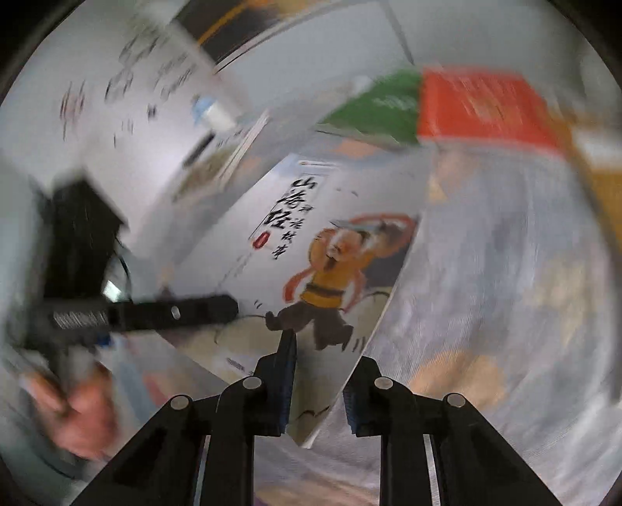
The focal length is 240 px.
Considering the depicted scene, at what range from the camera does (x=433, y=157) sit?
17.5 cm

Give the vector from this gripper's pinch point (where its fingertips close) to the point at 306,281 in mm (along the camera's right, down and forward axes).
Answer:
(-6, -30, 27)

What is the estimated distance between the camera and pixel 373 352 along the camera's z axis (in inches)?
5.44

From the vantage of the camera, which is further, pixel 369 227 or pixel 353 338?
pixel 369 227

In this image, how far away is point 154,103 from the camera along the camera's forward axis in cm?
105.0

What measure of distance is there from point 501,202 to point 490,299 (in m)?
0.075

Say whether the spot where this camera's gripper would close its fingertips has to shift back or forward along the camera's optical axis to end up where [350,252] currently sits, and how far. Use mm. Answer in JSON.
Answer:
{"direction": "forward", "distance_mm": 28}

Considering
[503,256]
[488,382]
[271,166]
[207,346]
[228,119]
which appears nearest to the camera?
[488,382]

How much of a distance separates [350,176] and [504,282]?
0.158 meters

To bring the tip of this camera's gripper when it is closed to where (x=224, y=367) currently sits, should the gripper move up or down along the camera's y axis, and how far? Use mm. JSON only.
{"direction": "down", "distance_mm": 25}

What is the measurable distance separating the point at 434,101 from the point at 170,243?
18.00 inches

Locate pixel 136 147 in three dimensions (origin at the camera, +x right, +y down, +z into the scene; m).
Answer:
(-1.140, -0.804, 1.069)

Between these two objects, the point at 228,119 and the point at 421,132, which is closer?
the point at 421,132

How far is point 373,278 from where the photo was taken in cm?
14.0

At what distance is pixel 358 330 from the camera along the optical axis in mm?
124

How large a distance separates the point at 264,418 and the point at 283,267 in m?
0.115

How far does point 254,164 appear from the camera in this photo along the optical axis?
0.336 meters

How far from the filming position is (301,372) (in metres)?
0.122

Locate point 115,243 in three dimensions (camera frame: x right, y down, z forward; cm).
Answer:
(-18.4, -2.7, 16.5)

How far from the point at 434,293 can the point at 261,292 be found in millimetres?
114

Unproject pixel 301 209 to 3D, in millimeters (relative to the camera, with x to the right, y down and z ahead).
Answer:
(-11, -54, 201)

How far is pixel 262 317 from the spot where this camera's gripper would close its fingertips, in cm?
4.0

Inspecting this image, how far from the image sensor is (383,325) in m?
0.143

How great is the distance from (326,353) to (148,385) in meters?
0.287

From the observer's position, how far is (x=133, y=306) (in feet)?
0.335

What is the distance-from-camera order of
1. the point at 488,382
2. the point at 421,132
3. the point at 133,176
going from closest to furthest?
the point at 488,382, the point at 421,132, the point at 133,176

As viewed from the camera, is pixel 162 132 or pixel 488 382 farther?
pixel 162 132
